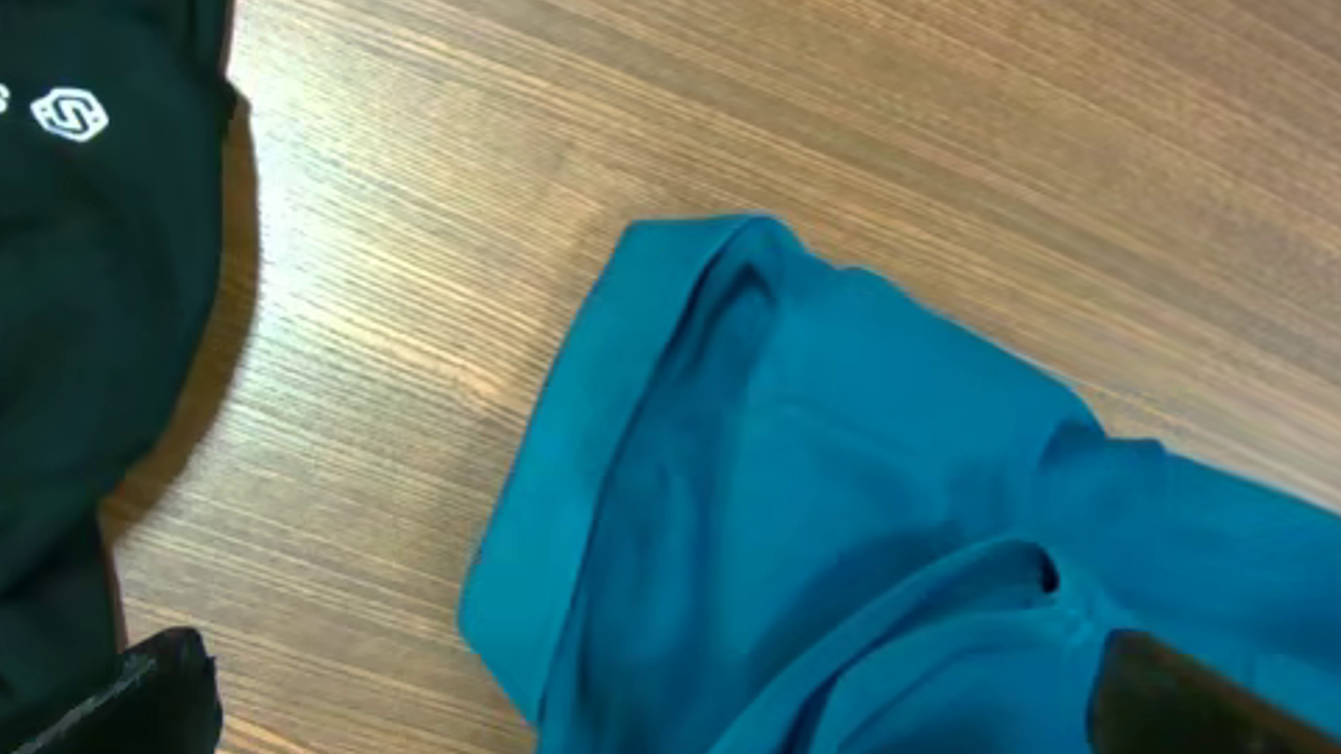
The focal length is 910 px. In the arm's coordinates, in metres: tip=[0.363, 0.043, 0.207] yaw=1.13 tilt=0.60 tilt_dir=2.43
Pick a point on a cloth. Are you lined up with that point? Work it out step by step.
Cloth: pixel (830, 543)
Going straight down, the gripper lands at: (545, 529)
Error right in the image ≈ 0.098 m
Error up in the image ≈ -0.006 m
Image right, in the arm's axes = (cos(yaw), sin(yaw)) = (cos(1.13), sin(1.13)) = (0.427, 0.904)
Image up, in the arm's axes = (-sin(yaw), cos(yaw)) = (-0.904, 0.427)
Move = error right * image right + error up * image up = 0.098 * (0.427, 0.904) + (-0.006) * (-0.904, 0.427) = (0.047, 0.086) m
New position = tip + move = (0.363, 0.043) + (0.047, 0.086) = (0.410, 0.129) m
Distance to move = sqrt(0.047^2 + 0.086^2) = 0.098 m
Lined up (within 0.02 m)? 0.098 >= 0.02, so no
